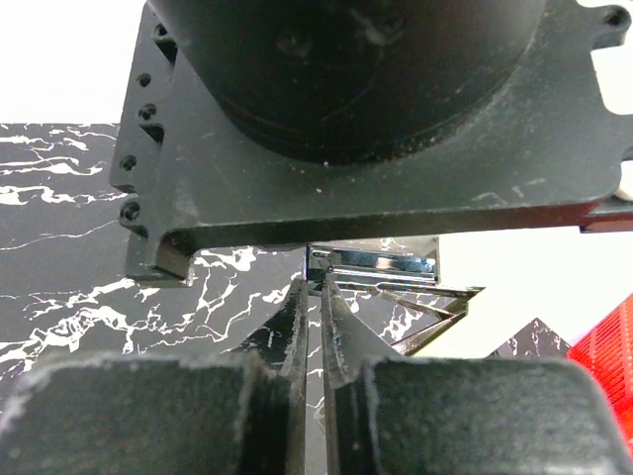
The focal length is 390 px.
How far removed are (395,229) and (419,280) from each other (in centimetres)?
9.5

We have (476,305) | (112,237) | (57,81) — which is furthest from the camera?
(57,81)

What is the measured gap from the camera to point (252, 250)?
41.1cm

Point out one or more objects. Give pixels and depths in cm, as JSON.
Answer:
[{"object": "magazine", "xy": [381, 261], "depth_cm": 15.3}]

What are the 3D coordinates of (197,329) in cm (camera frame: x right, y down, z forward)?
(-9.8, 7.0, 30.8)

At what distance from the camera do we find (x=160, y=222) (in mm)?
65

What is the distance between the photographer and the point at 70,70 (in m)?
0.42

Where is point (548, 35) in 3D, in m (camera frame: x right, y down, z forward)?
(0.036, -0.033, 0.061)

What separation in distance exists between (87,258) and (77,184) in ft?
0.30

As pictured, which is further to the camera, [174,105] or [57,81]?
[57,81]

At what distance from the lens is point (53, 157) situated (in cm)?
36.6

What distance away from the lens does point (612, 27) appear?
0.06 metres

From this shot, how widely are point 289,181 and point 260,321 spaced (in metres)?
0.30

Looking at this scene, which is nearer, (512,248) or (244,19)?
(244,19)

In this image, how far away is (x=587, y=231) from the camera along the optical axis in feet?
0.20

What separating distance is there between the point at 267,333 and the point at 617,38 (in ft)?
0.28

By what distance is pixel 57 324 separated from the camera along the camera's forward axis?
25.8 centimetres

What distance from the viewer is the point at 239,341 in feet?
0.29
